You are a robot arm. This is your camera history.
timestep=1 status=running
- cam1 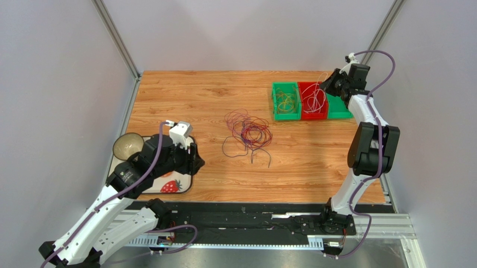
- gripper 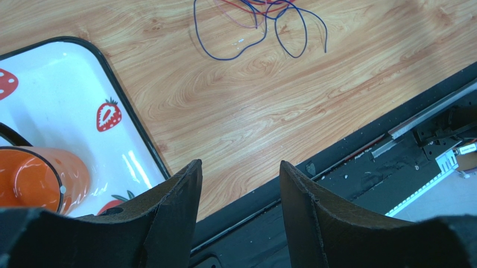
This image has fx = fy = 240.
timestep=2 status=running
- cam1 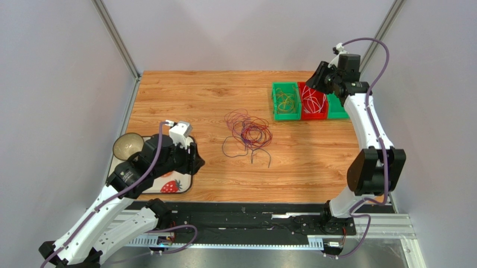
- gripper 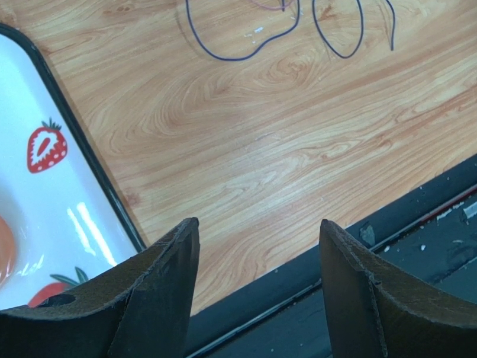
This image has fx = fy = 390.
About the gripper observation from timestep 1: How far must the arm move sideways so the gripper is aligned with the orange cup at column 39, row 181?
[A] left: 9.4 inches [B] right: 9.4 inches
[A]
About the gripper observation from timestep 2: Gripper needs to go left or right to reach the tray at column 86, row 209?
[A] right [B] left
[B]
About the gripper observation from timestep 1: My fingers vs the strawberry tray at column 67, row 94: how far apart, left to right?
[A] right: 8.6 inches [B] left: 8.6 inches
[B]
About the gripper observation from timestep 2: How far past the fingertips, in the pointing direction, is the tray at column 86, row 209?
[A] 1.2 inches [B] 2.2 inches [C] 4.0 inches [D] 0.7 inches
[C]
